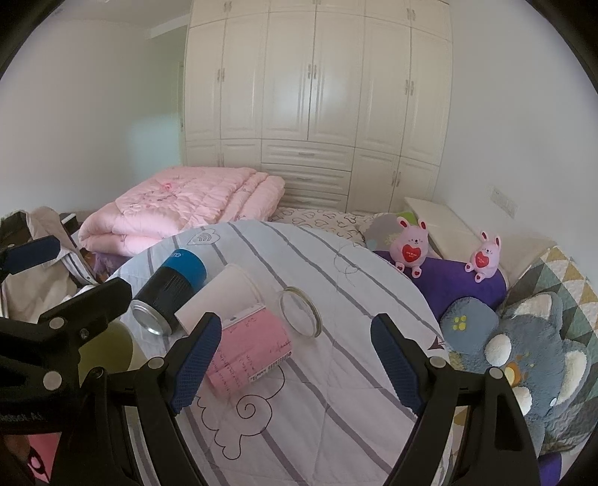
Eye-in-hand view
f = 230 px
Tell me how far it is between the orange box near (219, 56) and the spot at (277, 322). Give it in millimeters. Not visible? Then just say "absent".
absent
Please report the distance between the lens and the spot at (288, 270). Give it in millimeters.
372
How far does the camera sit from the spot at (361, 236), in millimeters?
1349
